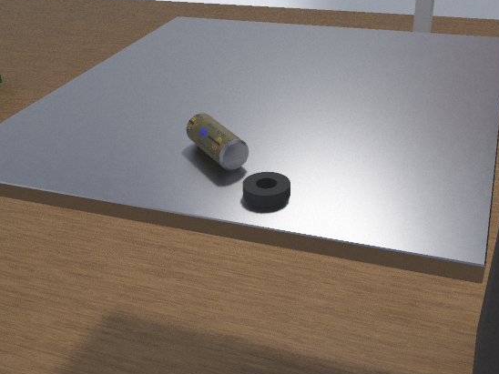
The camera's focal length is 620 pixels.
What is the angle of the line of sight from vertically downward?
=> roughly 60°
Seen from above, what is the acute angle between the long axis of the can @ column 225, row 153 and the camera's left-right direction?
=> roughly 61°
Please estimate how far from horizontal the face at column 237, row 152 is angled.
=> roughly 90°
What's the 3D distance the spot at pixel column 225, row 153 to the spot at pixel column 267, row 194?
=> roughly 12.0 centimeters
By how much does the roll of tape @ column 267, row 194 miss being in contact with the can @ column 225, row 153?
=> roughly 5.4 centimeters
